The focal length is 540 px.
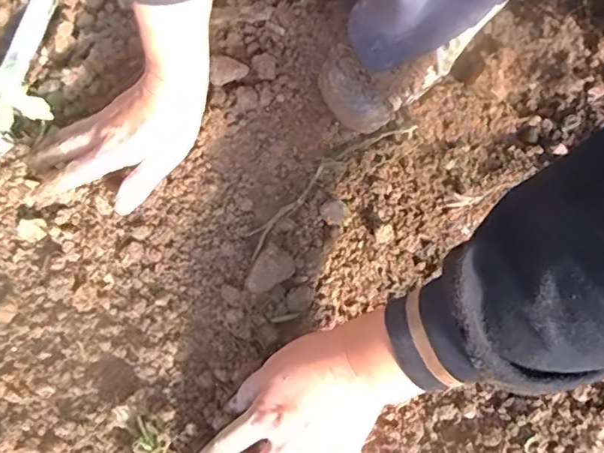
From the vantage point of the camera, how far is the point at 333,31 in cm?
45.6

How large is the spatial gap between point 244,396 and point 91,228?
7.59 inches

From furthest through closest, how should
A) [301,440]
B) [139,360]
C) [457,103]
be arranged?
[457,103], [139,360], [301,440]

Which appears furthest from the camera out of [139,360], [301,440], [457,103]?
[457,103]

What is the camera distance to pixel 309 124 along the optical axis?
0.476m

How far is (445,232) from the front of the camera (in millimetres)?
457

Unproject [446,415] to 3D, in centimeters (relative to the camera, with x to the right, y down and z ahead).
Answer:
(11.5, 15.0, 42.7)

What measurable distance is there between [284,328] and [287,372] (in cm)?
6.9

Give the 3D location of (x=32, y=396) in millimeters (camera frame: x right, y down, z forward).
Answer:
(-216, 136, 440)

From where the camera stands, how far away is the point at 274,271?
0.435 meters

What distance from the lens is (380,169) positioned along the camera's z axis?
18.28 inches

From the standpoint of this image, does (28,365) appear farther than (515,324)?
Yes

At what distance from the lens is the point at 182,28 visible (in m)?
0.387

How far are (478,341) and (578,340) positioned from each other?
0.047m

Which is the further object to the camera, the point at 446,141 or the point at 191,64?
the point at 446,141

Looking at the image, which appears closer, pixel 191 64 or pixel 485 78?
pixel 191 64

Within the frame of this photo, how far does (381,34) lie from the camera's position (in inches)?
16.37

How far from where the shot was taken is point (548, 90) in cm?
50.3

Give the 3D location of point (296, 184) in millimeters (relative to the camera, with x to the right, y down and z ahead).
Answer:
(-4, -37, 475)

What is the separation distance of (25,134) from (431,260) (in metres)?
0.372

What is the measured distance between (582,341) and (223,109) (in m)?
0.349

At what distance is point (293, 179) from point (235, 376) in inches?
6.80

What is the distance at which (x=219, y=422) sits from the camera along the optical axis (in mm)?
399
